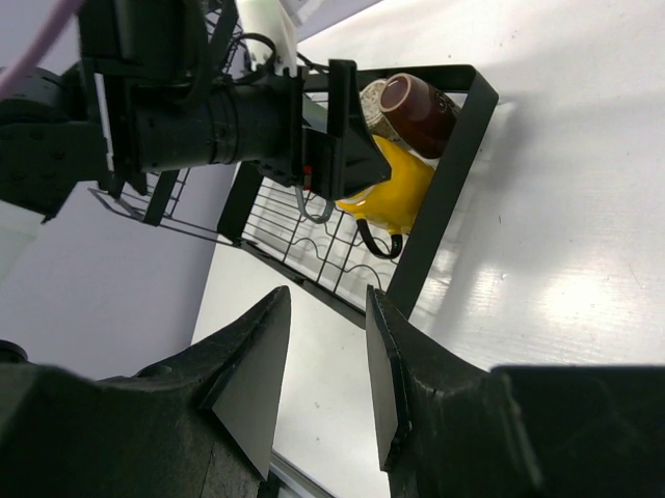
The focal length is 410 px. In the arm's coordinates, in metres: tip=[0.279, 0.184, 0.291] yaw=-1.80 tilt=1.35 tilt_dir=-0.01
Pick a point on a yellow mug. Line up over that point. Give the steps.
Yellow mug: pixel (389, 204)
Spot straight below the gripper: (581, 359)
Offset right in the picture ~ -0.120 m
Offset up in the picture ~ 0.153 m
Picture right, in the arm's axes = (cos(yaw), sin(yaw)) = (cos(-1.80), sin(-1.80)) = (-0.227, -0.974)
Picture up, in the arm's axes = (-sin(yaw), cos(yaw)) = (0.974, -0.227)
Move = offset right * picture right + offset up * picture up = -0.120 * (-0.227, -0.974) + 0.153 * (0.974, -0.227) = (0.176, 0.082) m
Goal = tip + move = (0.279, 0.184) + (0.176, 0.082) = (0.455, 0.266) m
Length of the move = sqrt(0.176**2 + 0.082**2) = 0.194 m
Lined up before moving (within 0.02 m)? 0.194 >= 0.02, so no
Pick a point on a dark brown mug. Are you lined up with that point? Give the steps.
Dark brown mug: pixel (421, 113)
Spot straight below the gripper: (581, 359)
Offset right in the picture ~ -0.070 m
Offset up in the picture ~ 0.235 m
Picture right, in the arm's axes = (cos(yaw), sin(yaw)) = (cos(-1.80), sin(-1.80)) = (-0.227, -0.974)
Picture up, in the arm's axes = (-sin(yaw), cos(yaw)) = (0.974, -0.227)
Move = offset right * picture right + offset up * picture up = -0.070 * (-0.227, -0.974) + 0.235 * (0.974, -0.227) = (0.245, 0.015) m
Goal = tip + move = (0.279, 0.184) + (0.245, 0.015) = (0.524, 0.199) m
Length of the move = sqrt(0.245**2 + 0.015**2) = 0.245 m
Lined up (within 0.02 m)? 0.245 >= 0.02, so no
